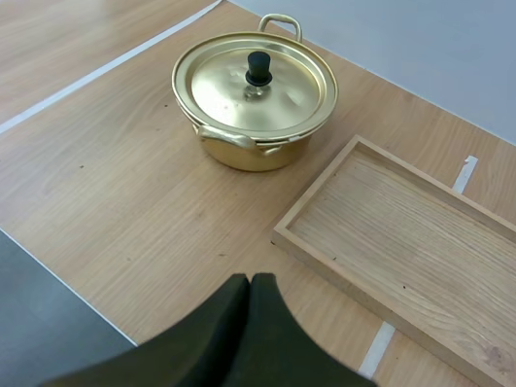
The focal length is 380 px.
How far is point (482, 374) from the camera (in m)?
0.30
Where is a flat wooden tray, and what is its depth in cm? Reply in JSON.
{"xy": [419, 244], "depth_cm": 37.5}
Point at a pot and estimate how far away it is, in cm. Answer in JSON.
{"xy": [255, 97], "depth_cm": 37.3}
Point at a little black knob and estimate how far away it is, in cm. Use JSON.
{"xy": [258, 67], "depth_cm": 36.9}
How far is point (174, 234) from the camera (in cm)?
35.7
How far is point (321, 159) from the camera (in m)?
0.43
